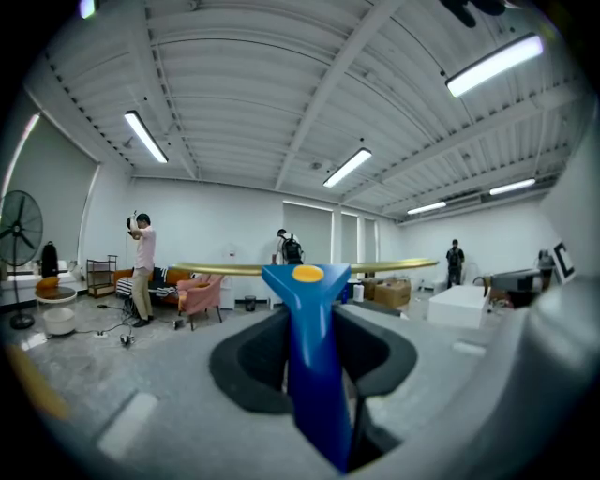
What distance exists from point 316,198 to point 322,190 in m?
0.261

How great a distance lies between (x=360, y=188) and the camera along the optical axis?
10.588 feet

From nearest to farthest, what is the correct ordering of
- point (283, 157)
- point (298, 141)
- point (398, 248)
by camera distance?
point (298, 141)
point (283, 157)
point (398, 248)

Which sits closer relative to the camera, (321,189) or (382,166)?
(382,166)

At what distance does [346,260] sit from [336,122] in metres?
3.567

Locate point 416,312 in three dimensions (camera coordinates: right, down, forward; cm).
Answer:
(231.0, 156.4, 231.2)

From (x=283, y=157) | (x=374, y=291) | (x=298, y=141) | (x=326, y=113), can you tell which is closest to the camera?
(x=326, y=113)

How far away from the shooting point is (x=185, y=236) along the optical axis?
2.525 meters

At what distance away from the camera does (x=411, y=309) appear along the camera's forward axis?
249.5 centimetres

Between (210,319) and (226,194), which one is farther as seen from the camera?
(226,194)

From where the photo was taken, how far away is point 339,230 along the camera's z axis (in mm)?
4092

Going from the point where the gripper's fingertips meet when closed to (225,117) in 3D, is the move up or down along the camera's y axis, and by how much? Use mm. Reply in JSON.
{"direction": "up", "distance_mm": 1666}

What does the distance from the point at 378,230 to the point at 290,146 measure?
410.9 cm

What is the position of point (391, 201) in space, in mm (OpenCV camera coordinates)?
(2657, -1156, 3960)

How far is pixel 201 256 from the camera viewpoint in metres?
2.629

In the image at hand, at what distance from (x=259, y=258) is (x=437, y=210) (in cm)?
579.9

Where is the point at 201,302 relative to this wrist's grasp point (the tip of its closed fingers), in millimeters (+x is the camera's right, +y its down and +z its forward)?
(-1508, 868, 1541)

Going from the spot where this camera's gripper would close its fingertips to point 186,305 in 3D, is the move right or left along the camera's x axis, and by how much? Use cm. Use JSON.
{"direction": "left", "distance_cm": 172.2}

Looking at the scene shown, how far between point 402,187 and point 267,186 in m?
3.314

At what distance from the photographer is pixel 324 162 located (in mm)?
2071

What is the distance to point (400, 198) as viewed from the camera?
3.687 metres

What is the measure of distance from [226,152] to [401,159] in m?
3.167

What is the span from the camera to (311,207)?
155.63 inches

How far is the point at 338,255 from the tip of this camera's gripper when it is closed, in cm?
400.4

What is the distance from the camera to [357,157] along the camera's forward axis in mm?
1795

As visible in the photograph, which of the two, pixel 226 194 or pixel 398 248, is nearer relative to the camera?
pixel 226 194

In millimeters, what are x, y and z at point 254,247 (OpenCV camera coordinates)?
(-1178, 205, 3123)
